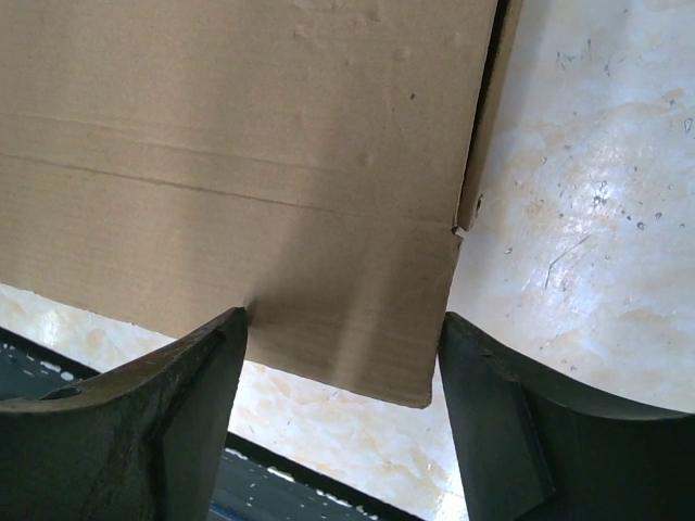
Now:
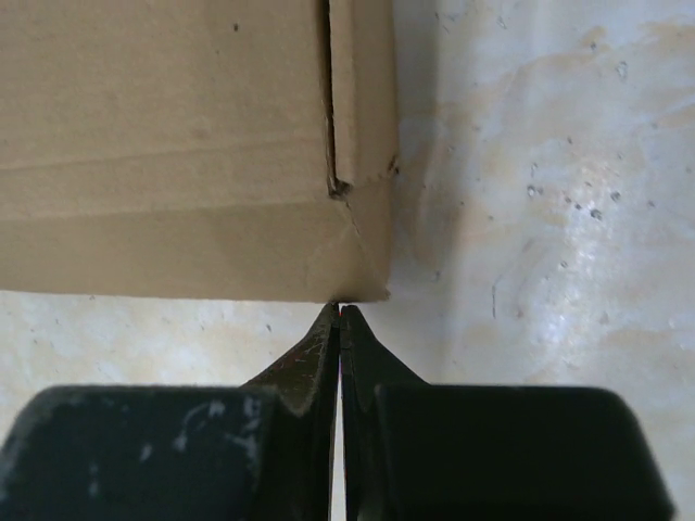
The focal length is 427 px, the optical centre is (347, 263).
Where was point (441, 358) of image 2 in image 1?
[498, 311]
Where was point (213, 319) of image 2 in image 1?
hidden
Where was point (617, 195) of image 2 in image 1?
[660, 215]
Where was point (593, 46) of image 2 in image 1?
[672, 102]
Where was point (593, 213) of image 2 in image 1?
[639, 224]
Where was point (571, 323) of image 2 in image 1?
[602, 301]
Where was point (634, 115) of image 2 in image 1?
[688, 159]
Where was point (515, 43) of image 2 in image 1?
[613, 88]
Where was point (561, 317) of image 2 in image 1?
[597, 295]
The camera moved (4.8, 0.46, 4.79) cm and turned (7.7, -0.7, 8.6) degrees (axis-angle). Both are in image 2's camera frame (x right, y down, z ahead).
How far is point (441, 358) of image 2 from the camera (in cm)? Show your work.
In image 1: (498, 311)
Lens distortion: small
Without the rotation = (498, 311) rotated by (-7.7, 0.7, -8.6) degrees = (517, 346)
Parallax in x = 517 - 441 = 76 px
Pixels from centre = 517 - 347 = 170 px
Depth = (focal length * move right - pixels from centre * move ahead) / parallax = (427 * 4.8 - 170 * 4.79) / 76 = (2049.6 - 814.3) / 76 = 1235.3 / 76 = 16.3 cm
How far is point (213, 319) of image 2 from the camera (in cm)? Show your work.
In image 1: hidden, so can't triangulate
Depth by eye ~ 18.4 cm
